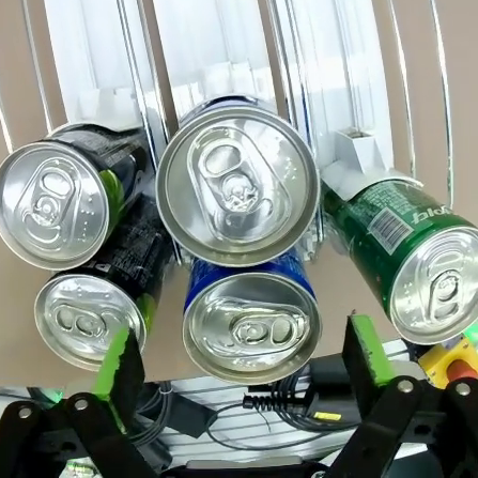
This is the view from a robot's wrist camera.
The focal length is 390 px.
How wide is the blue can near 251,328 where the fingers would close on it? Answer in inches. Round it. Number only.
2
